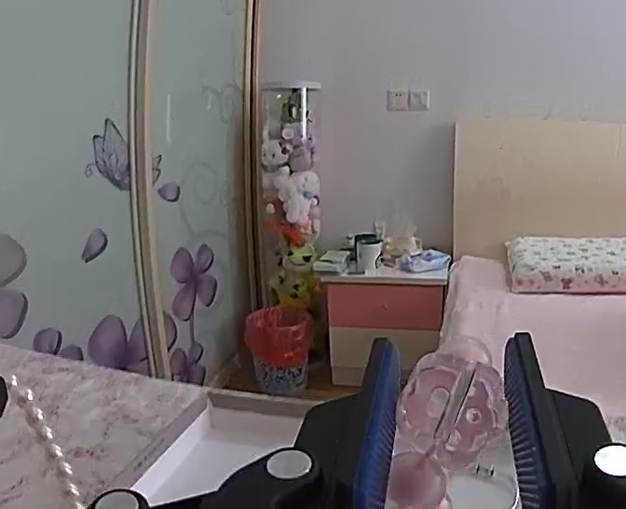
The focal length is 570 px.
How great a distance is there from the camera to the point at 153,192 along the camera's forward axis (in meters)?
1.764

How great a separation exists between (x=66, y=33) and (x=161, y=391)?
113.8cm

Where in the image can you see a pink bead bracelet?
[425, 471]

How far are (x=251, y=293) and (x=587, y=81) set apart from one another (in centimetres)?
169.5

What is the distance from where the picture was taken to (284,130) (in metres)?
2.247

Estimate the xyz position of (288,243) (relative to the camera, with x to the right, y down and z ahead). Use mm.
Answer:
(-101, -43, 2342)

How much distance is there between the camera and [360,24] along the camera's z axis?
2.279m

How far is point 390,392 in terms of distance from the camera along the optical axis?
10.4 centimetres

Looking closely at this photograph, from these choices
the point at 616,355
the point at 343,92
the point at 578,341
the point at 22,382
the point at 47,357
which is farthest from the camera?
the point at 343,92

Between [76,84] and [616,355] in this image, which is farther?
[76,84]

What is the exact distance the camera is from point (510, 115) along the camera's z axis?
7.139 feet

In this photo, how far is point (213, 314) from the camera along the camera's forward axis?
7.288 ft

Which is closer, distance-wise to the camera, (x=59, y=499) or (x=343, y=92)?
(x=59, y=499)

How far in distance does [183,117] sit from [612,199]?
1656mm

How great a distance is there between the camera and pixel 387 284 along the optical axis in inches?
81.66

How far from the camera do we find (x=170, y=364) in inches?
74.31

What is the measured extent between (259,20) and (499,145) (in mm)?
1185

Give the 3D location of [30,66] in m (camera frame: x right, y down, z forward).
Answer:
(-0.704, -0.419, 1.215)
